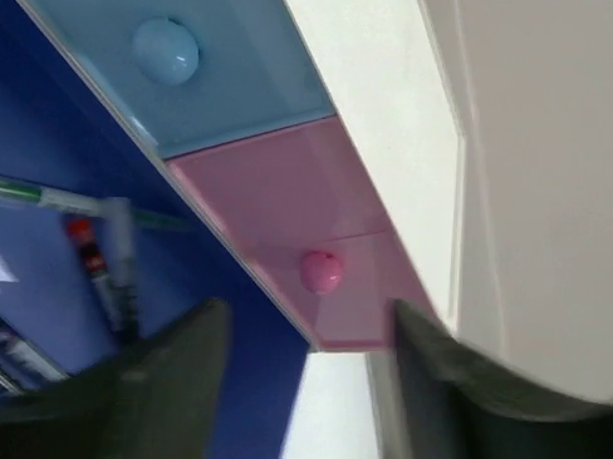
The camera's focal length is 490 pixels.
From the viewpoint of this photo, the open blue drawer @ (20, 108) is 22.9 cm away.
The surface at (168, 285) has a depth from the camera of 29.3 cm.
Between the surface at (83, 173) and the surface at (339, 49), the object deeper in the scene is the surface at (83, 173).
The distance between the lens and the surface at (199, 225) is 31.5 cm.
